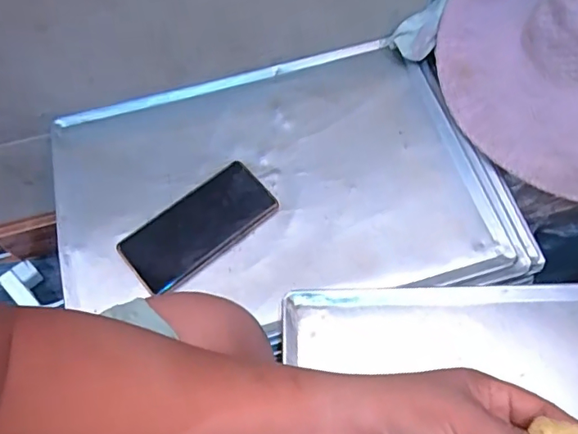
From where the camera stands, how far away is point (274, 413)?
0.929ft

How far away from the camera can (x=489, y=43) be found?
1.828 ft

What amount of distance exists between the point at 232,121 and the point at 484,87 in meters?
0.288

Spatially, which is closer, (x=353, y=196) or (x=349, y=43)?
(x=353, y=196)

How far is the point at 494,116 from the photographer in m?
0.558

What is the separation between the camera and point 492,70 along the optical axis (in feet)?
1.828

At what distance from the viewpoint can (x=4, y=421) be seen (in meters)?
0.259

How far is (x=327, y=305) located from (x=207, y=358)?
0.179 m

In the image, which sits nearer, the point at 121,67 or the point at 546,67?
the point at 546,67

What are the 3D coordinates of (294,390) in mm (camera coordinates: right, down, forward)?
(3, 98, 286)

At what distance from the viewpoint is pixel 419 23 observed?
593 mm

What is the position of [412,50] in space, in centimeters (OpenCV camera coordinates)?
(14.5, -19.6, 59.6)

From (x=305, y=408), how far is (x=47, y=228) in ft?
2.063

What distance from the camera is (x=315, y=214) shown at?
1.806 ft

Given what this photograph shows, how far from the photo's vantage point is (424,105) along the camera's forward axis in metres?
0.589

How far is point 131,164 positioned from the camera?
58.2cm

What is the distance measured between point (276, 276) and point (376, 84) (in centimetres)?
26.4

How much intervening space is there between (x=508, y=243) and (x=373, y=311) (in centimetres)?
16.8

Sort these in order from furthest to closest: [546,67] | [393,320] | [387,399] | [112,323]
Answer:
[546,67] > [393,320] > [112,323] > [387,399]

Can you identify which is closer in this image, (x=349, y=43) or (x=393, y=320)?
(x=393, y=320)

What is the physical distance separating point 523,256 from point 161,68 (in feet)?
1.483

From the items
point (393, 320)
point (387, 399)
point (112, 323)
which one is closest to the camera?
point (387, 399)

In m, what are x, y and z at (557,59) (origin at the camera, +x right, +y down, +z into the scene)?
(0.276, -0.162, 0.519)
